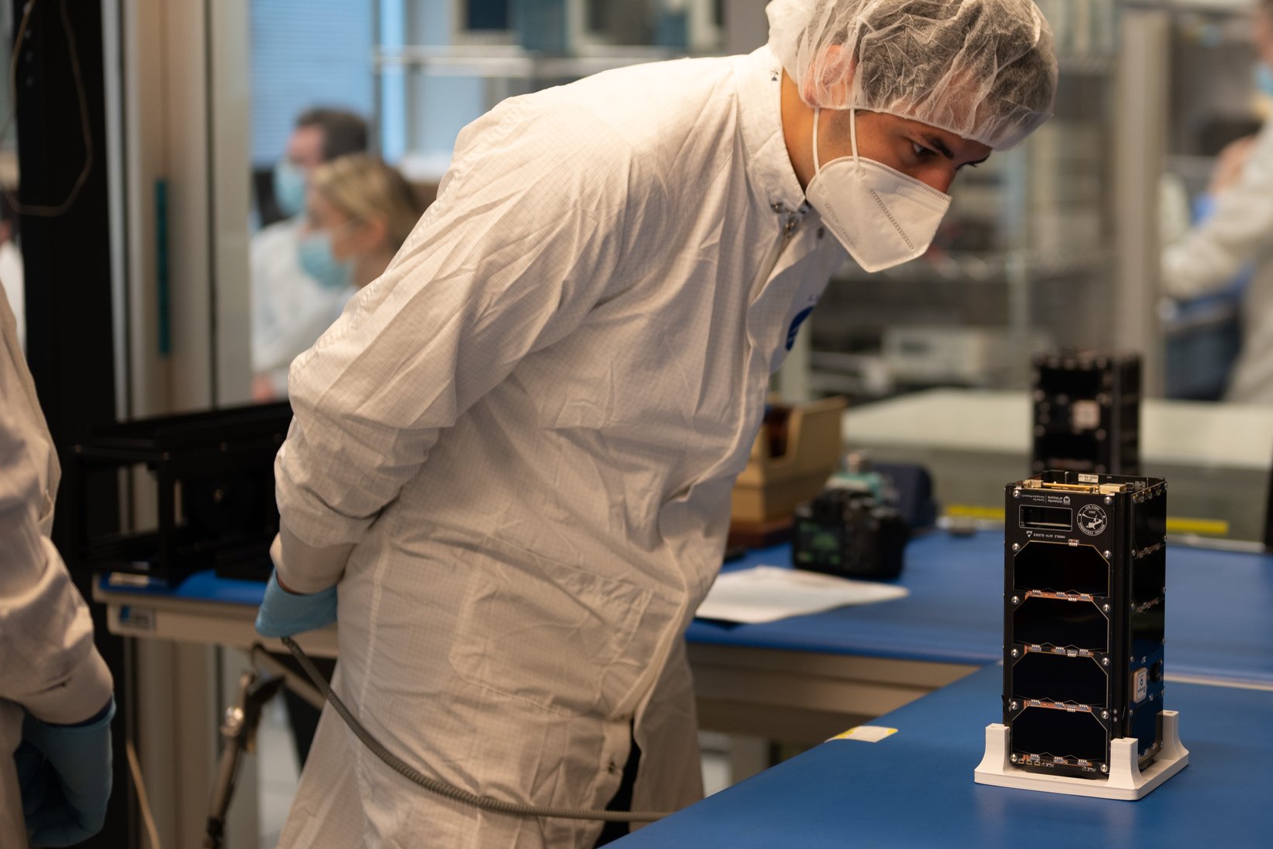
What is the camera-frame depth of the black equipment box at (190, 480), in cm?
256.1
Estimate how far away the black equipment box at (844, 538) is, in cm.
257.4
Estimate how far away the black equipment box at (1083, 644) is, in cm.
164.3
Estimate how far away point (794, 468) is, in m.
2.830
